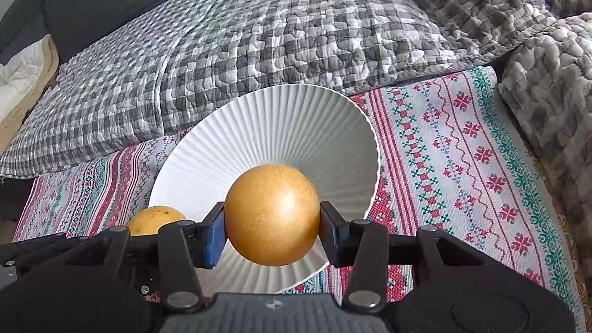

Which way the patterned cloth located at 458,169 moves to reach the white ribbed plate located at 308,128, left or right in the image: left.
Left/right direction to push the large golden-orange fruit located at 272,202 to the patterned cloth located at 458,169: right.
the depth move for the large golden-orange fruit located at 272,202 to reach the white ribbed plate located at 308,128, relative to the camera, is farther
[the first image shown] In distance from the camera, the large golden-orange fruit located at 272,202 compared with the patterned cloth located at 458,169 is closer.
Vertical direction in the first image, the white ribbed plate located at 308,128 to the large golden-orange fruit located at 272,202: down.
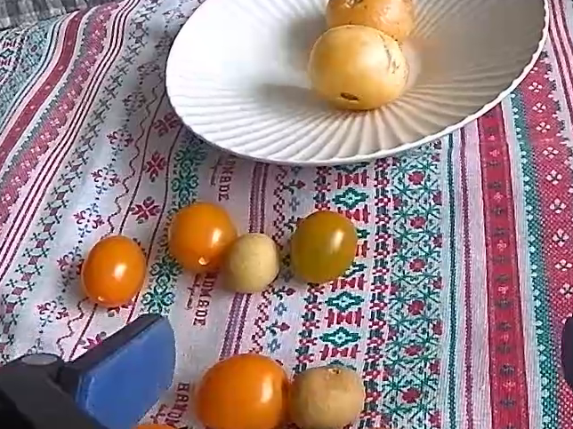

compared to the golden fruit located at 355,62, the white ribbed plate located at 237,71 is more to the left in this shot.
